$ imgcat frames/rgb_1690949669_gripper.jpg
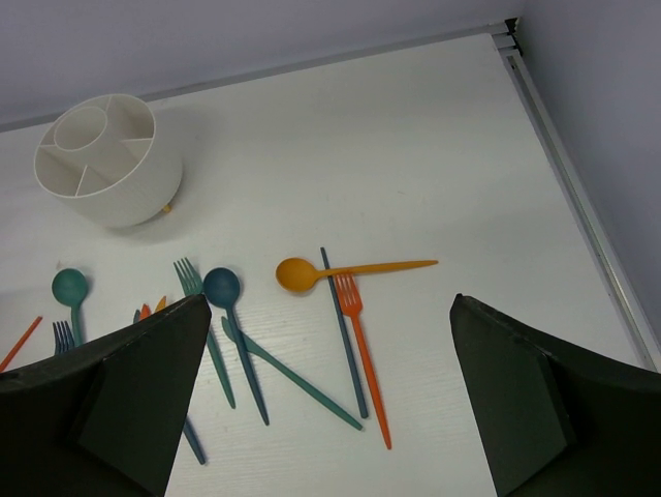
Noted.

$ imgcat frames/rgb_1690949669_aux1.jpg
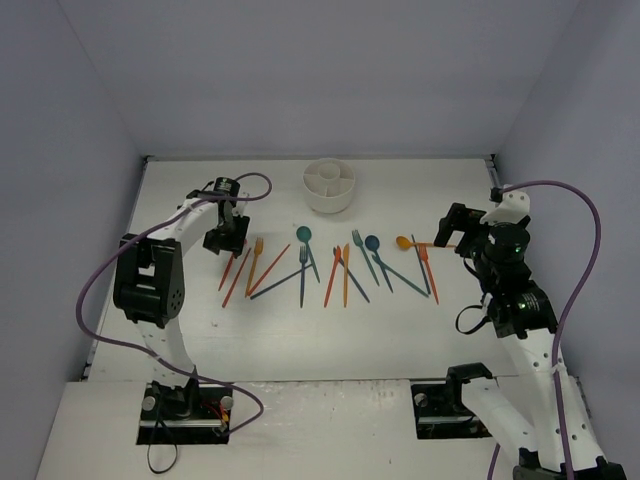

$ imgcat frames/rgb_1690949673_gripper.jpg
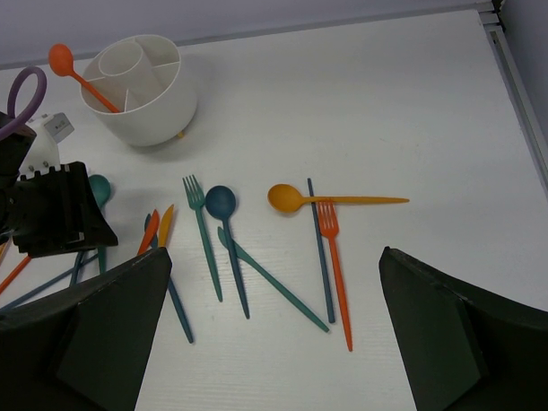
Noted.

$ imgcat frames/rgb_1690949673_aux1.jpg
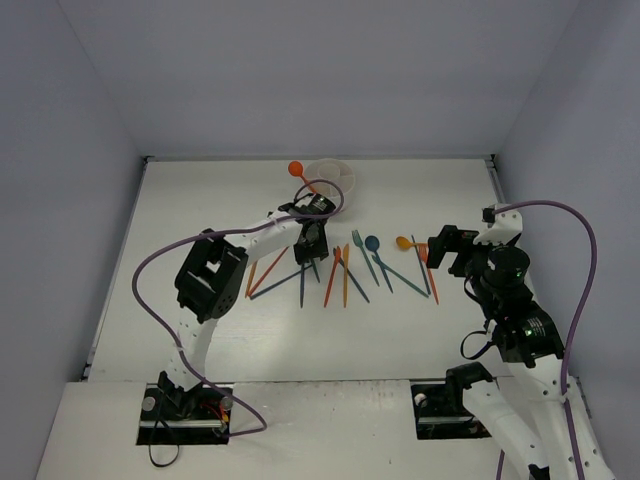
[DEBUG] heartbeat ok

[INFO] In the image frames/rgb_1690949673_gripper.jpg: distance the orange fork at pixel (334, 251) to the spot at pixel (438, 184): 0.158 meters
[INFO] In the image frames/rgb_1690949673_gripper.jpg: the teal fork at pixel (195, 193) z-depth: 0.489 meters
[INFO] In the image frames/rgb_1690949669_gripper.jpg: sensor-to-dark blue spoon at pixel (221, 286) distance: 0.451 meters
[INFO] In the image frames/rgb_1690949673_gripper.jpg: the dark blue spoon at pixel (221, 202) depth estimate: 0.464 meters
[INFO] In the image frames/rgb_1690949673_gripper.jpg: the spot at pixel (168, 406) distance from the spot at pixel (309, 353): 0.165 meters
